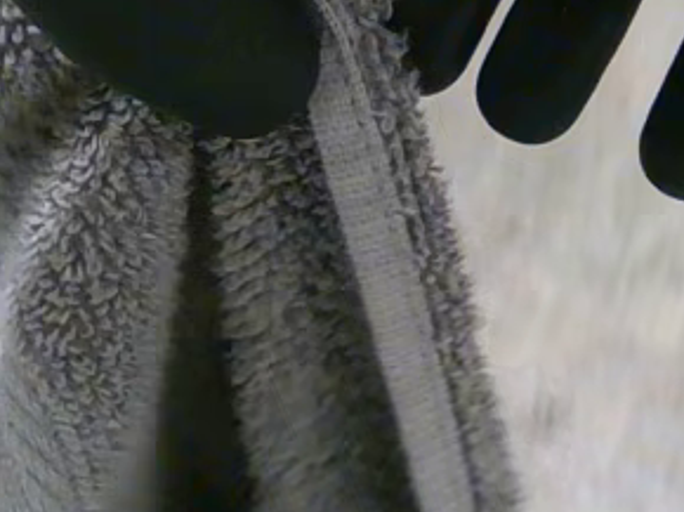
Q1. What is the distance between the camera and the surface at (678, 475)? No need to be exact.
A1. Approximately 567 mm.

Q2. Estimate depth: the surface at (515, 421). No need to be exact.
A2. Approximately 613 mm.

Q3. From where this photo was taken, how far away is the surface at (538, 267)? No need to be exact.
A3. Approximately 593 mm.

